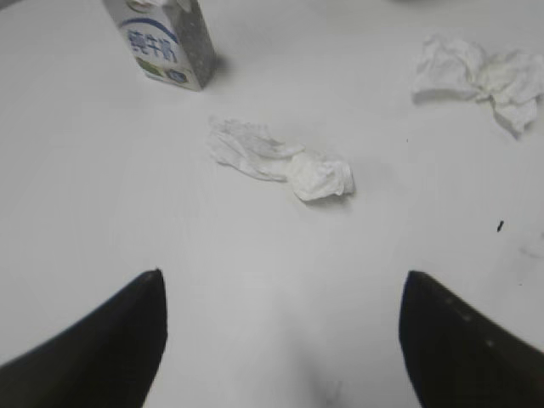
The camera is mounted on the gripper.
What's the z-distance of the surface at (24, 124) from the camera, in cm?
37.1 cm
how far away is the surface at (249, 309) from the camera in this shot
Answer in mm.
299 mm
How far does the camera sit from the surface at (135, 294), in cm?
10.1 cm
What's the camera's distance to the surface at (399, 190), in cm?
32.0 cm
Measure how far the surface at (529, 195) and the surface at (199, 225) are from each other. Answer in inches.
9.8 in
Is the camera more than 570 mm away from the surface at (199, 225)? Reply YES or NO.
NO
